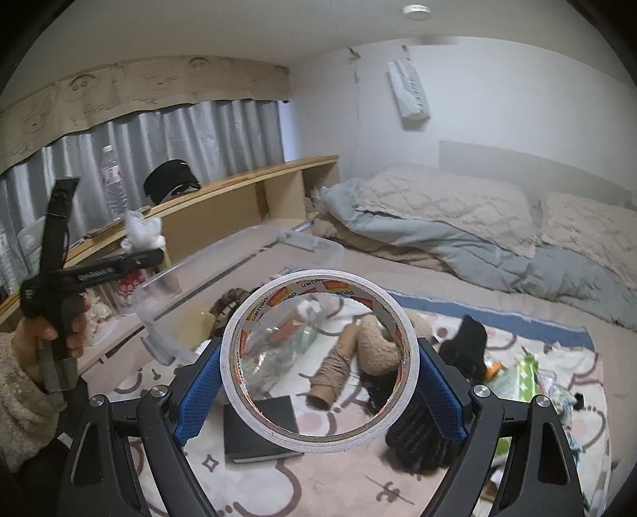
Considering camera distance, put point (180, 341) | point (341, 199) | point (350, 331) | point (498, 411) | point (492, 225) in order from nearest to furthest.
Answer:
point (498, 411) → point (180, 341) → point (350, 331) → point (492, 225) → point (341, 199)

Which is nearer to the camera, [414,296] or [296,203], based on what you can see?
[414,296]

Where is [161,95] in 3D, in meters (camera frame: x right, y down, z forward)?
(-0.644, -0.721, 0.636)

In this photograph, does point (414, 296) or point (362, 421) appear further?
point (414, 296)

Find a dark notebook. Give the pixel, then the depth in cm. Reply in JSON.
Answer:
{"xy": [244, 435], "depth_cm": 29.3}

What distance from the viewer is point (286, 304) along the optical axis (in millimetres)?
348

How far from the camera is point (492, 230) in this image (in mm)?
621

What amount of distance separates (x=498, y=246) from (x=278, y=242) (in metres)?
0.656

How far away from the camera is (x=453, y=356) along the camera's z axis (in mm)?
332

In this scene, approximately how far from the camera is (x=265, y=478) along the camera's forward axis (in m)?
0.261

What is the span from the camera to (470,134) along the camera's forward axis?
0.830 meters

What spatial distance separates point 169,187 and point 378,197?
27.28 inches

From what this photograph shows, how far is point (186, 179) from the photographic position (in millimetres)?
609

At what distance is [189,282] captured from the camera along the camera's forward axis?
46.2cm

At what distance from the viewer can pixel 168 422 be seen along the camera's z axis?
0.203 feet

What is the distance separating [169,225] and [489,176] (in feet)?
4.626

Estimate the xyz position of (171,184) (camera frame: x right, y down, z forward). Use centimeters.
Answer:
(-42.8, -25.5, 57.7)

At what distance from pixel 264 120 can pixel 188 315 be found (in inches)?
46.34

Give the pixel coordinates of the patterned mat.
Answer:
(358, 489)
